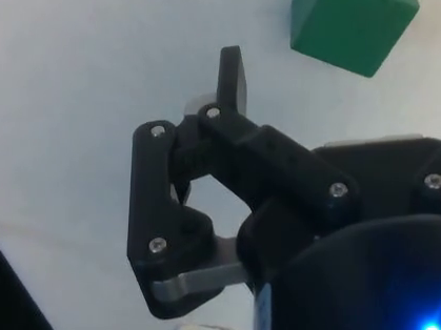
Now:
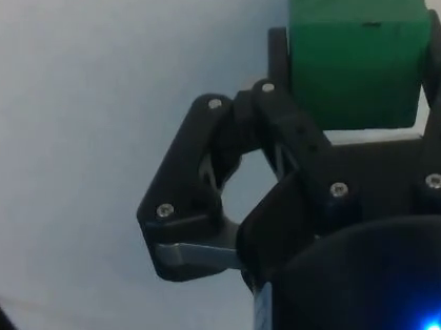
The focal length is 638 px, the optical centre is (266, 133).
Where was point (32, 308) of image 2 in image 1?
[17, 232]
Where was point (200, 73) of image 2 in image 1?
[198, 19]
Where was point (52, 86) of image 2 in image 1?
[54, 22]
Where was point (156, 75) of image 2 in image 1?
[156, 18]
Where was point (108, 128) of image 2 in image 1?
[106, 66]
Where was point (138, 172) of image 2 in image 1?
[131, 109]
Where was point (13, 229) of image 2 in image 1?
[5, 156]
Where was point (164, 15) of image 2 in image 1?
out of view
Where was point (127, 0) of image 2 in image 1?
out of view
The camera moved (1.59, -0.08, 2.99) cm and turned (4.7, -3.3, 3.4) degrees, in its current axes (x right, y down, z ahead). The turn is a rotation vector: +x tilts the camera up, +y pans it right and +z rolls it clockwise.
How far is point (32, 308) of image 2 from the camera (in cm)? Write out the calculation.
In image 1: (17, 232)
Lens distortion: small
Corrected for the turn = (17, 232) rotated by (-4.7, 3.3, -3.4) degrees = (62, 297)
Parallax in x = 62 - 32 = 30 px
Pixels from centre = 62 - 266 = -204 px
Depth = (focal length × move right - pixels from centre × move ahead) / parallax = (638 × 1.59 - (-204) × 2.99) / 30 = (1014.42 - (-609.96)) / 30 = 1624.38 / 30 = 54.1 cm
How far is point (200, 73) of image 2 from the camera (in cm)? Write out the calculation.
In image 1: (198, 19)
Lens distortion: small
Corrected for the turn = (198, 19) rotated by (-4.7, 3.3, -3.4) degrees = (231, 76)
Parallax in x = 231 - 200 = 31 px
Pixels from centre = 231 - 266 = -35 px
Depth = (focal length × move right - pixels from centre × move ahead) / parallax = (638 × 1.59 - (-35) × 2.99) / 31 = (1014.42 - (-104.65)) / 31 = 1119.07 / 31 = 36.1 cm
